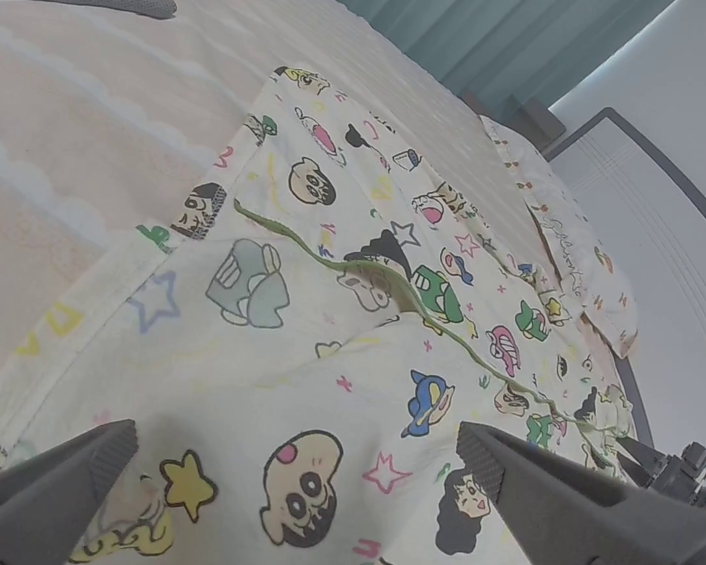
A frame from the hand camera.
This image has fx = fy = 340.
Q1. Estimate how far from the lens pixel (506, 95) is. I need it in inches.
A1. 57.3in

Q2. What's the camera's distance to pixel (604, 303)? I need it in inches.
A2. 25.4in

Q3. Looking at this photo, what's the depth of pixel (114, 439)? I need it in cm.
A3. 7.2cm

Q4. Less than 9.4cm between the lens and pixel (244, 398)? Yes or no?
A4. no

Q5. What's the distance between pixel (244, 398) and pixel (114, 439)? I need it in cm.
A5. 5.4cm

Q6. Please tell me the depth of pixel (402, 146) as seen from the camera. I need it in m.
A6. 0.346m

